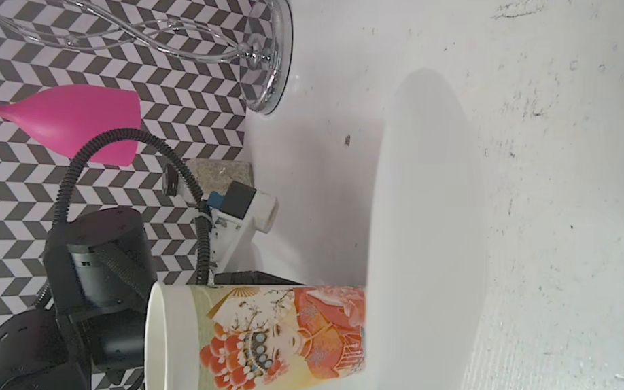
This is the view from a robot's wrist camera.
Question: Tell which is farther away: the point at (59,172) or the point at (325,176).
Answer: I think the point at (59,172).

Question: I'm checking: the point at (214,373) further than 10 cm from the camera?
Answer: yep

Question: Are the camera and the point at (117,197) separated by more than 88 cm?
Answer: nope

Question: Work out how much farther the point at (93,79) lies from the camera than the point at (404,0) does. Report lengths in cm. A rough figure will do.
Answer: 29 cm more distance.

